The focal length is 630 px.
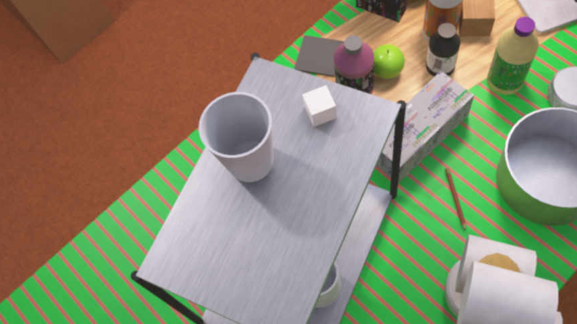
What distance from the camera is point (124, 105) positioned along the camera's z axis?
7.523 feet

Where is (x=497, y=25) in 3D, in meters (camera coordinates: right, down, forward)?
(0.395, -0.258, 1.198)

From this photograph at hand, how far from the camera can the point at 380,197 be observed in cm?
107.3

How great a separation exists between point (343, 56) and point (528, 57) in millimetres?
300

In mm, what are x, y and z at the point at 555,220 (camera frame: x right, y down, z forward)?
(423, 92, 1005)

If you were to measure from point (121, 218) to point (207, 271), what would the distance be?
17.41 inches

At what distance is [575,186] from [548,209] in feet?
0.387

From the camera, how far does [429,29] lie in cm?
116.9

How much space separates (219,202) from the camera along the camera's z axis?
0.770 m

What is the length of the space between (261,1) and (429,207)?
5.076 ft

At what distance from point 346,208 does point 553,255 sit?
453 millimetres

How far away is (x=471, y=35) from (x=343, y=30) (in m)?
0.242

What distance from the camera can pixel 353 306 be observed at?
1.017 metres

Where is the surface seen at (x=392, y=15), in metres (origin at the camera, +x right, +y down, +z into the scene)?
(0.201, -0.281, 1.217)

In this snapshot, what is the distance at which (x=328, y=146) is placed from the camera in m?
0.783

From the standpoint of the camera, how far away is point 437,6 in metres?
1.096

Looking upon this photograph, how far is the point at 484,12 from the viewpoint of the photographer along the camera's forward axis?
1.147m

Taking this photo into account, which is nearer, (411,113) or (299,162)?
(299,162)

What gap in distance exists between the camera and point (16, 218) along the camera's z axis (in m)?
2.160
